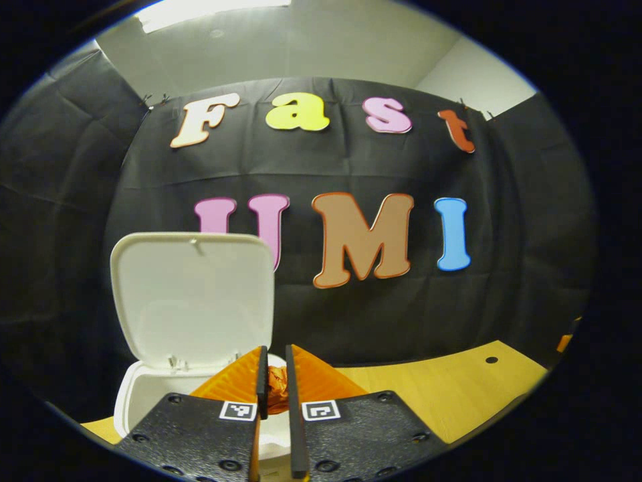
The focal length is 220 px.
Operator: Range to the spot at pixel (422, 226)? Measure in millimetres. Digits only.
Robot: 622
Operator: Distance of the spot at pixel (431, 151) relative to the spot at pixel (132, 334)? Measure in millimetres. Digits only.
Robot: 926
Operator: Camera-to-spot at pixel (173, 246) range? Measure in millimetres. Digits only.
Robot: 173
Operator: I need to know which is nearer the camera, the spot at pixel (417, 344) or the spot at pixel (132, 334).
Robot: spot at pixel (132, 334)
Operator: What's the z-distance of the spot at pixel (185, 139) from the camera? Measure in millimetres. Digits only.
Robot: 610
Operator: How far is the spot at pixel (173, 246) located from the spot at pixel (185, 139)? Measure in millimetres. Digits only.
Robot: 730
